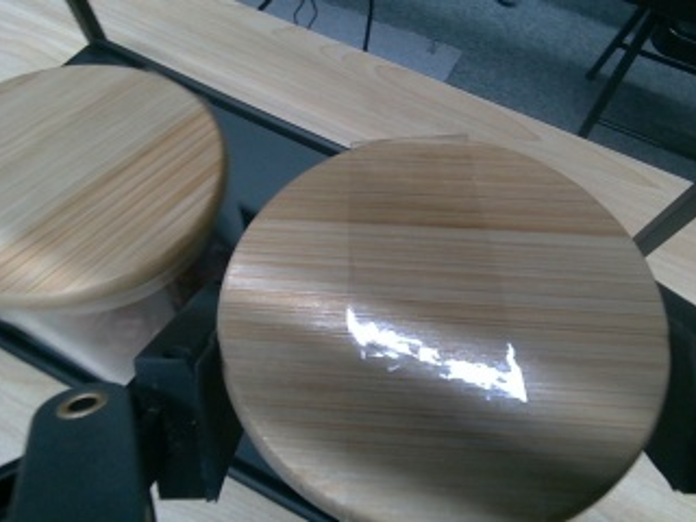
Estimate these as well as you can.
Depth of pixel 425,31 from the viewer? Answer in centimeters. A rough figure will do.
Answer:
165 centimeters
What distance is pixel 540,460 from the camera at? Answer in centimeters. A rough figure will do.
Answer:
6 centimeters
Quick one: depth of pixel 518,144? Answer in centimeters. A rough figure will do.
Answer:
35 centimeters
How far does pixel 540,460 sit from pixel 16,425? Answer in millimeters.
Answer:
261 millimeters
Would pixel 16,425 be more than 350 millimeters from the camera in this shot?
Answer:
no
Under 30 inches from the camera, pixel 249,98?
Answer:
yes
